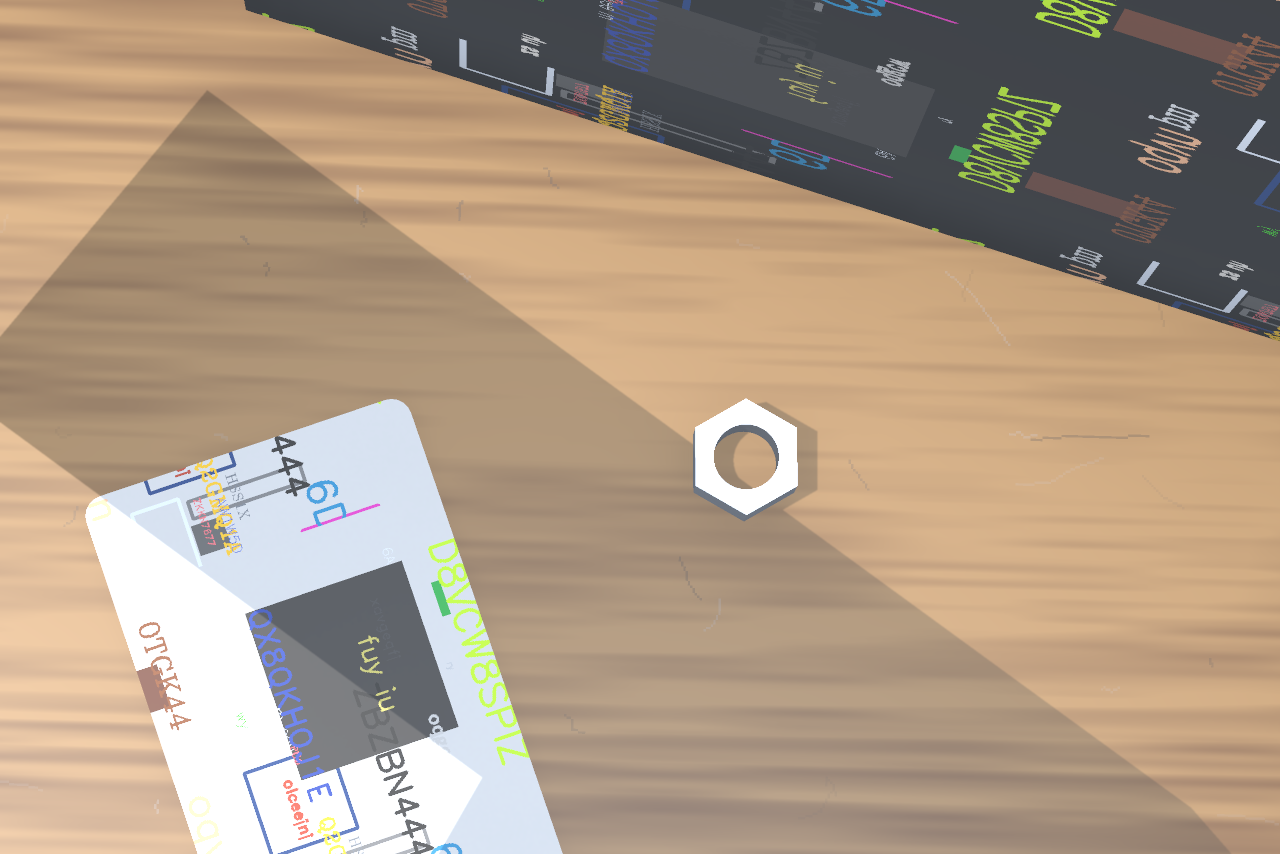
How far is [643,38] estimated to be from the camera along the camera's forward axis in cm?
80.5

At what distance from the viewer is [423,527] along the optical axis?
86.6 centimetres

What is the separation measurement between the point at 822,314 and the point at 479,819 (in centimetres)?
9.7

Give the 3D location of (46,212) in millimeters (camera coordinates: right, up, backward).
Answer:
(-94, 34, -872)

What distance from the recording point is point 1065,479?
2.859 ft

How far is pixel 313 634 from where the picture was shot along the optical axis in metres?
0.863

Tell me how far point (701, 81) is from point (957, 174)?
0.137 feet

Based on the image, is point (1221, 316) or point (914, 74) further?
point (1221, 316)

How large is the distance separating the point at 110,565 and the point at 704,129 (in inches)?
4.57

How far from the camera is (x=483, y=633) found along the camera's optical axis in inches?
34.03

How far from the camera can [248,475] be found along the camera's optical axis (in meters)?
0.867

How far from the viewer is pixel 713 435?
2.828 feet

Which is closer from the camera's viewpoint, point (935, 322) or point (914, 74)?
point (914, 74)

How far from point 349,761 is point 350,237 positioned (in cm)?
8.4

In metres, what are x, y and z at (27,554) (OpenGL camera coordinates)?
(-0.097, -0.020, -0.864)

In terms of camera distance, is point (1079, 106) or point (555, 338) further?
point (555, 338)

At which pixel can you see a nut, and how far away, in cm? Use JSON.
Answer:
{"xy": [761, 427], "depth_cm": 86.2}

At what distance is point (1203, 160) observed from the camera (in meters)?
0.768
